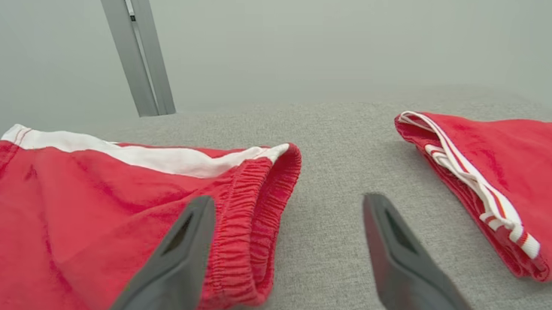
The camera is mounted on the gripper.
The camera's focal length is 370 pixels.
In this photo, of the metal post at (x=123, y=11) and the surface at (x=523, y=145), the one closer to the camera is the surface at (x=523, y=145).
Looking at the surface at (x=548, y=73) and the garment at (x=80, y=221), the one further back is the surface at (x=548, y=73).
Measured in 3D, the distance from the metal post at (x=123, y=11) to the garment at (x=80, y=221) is 21.0 inches.
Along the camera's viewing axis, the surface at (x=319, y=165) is 12.4 inches out.
